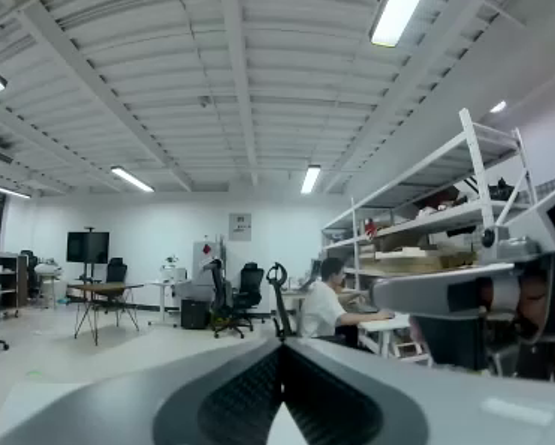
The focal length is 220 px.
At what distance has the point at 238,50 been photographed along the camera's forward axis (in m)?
1.51

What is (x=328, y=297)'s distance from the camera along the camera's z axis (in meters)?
1.50

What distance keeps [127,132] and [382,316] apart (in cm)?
333.0

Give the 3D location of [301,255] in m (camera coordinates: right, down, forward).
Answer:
(0.488, 0.668, 4.546)

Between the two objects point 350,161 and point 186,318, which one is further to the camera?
point 350,161

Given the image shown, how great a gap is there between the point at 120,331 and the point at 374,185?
4.66 m

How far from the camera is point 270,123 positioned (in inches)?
112.00

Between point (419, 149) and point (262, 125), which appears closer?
point (419, 149)

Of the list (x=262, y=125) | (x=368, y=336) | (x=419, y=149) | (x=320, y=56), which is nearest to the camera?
(x=320, y=56)

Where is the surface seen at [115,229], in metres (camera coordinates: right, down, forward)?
(-3.605, 0.148, 4.417)

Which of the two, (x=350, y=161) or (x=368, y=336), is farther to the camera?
(x=350, y=161)

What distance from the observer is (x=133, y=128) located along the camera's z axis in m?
2.50

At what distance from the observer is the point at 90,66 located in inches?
60.93

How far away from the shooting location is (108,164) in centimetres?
362.9

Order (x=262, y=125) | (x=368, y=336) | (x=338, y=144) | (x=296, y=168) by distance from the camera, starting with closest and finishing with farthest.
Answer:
(x=368, y=336), (x=262, y=125), (x=338, y=144), (x=296, y=168)

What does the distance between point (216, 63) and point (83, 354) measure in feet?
11.03

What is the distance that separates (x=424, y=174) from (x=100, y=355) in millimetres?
3742

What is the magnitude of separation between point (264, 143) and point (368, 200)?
1.76m

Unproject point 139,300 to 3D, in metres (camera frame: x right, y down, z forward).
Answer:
(-2.913, 1.640, 4.197)

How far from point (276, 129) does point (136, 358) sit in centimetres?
331.6

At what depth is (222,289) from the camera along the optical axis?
3.15 metres

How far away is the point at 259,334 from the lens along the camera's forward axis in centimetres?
314.3

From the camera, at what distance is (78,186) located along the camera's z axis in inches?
178.84
